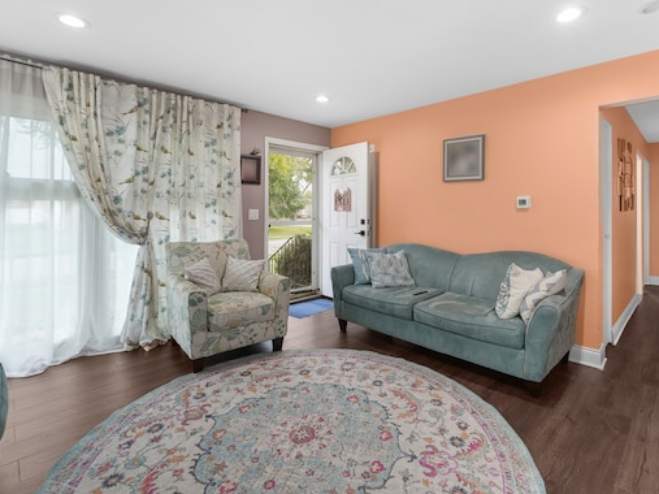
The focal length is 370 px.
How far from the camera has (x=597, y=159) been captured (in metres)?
2.75

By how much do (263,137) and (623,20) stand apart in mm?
3558

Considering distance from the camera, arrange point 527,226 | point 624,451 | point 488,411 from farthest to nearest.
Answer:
1. point 527,226
2. point 488,411
3. point 624,451

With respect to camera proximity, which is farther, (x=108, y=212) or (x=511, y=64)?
(x=108, y=212)

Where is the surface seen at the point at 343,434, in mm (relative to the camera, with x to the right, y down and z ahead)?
(88, 1042, 2037)

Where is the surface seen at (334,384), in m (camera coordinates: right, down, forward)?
(0.05, 0.98, 2.64)

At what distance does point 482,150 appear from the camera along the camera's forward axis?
11.5 feet

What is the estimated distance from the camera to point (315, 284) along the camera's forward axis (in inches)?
217

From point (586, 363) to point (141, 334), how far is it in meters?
3.96

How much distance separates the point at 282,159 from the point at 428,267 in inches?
101

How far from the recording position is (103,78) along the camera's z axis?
3.39 metres

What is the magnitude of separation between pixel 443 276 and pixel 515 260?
715 mm

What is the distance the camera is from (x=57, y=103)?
313 centimetres

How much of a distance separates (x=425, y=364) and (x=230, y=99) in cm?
332

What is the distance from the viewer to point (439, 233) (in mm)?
3972

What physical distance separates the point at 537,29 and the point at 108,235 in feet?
12.5

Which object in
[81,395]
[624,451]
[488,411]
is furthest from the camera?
[81,395]

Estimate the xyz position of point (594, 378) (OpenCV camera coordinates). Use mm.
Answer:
(2019, 1003, 2611)

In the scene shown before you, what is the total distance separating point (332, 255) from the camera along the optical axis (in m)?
5.08

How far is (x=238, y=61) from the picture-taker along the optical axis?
302 cm

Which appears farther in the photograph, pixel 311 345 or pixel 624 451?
pixel 311 345

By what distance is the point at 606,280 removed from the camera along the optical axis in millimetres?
3167

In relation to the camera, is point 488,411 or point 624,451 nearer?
point 624,451
